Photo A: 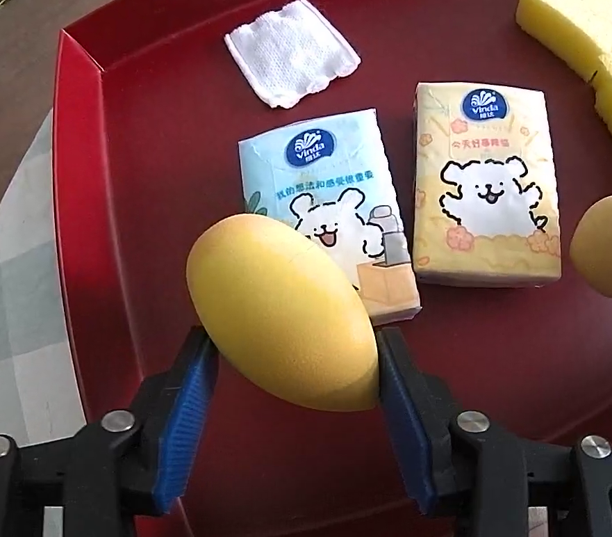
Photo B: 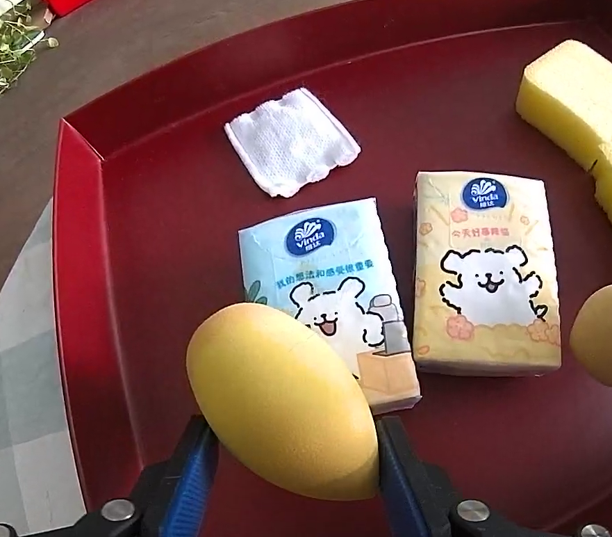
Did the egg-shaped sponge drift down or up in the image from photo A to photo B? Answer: down
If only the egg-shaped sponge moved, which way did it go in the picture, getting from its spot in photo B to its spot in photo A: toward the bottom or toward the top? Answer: toward the top
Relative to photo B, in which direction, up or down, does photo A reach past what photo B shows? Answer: down
